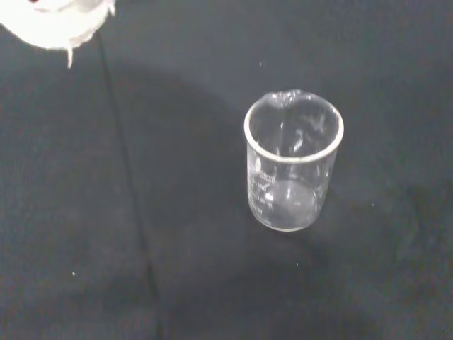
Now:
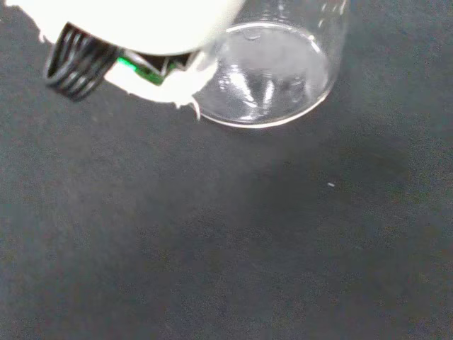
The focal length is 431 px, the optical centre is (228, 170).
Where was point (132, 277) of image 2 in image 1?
[214, 296]
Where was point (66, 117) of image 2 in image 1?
[187, 219]
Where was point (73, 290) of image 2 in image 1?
[192, 298]
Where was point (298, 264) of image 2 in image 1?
[281, 299]
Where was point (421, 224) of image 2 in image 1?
[335, 287]
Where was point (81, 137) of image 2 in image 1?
[194, 230]
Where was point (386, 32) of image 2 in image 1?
[340, 188]
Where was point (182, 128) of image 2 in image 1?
[237, 230]
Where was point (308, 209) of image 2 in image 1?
[288, 275]
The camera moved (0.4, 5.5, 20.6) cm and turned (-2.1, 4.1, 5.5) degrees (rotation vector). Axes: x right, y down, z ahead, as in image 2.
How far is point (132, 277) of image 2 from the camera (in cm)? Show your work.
Same point in image 1: (214, 296)
Lens distortion: small
With the camera's turn undone = (214, 296) rotated by (2.1, -4.1, -5.5) degrees = (195, 282)
Parallax in x = 195 - 132 = 63 px
Pixels from centre = 195 - 228 = -33 px
Depth = (focal length × move right - pixels from centre × move ahead) / parallax = (431 × 0.4 - (-33) × 20.6) / 63 = (172.4 - (-679.8)) / 63 = 852.2 / 63 = 13.5 cm
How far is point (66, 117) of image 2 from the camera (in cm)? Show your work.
Same point in image 1: (187, 219)
Lens distortion: small
With the camera's turn undone = (187, 219) rotated by (2.1, -4.1, -5.5) degrees = (160, 209)
Parallax in x = 160 - 66 = 94 px
Pixels from centre = 160 - 228 = -68 px
Depth = (focal length × move right - pixels from centre × move ahead) / parallax = (431 × 0.4 - (-68) × 20.6) / 94 = (172.4 - (-1400.8)) / 94 = 1573.2 / 94 = 16.7 cm
